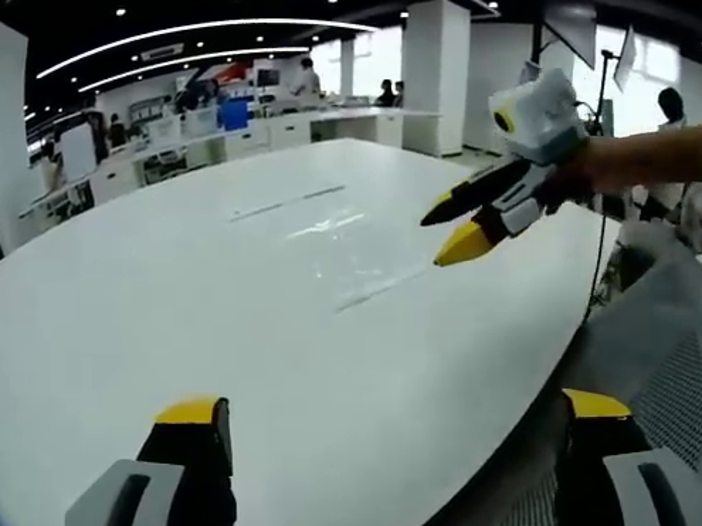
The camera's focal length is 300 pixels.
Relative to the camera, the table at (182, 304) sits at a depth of 14.0 in.
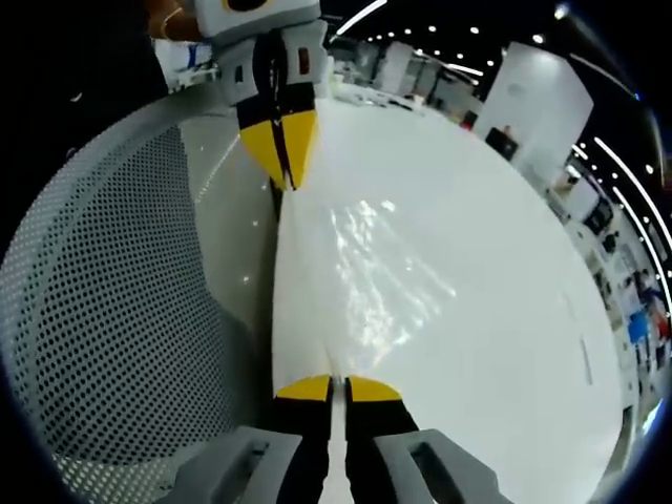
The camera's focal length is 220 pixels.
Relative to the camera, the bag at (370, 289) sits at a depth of 8.0 in.
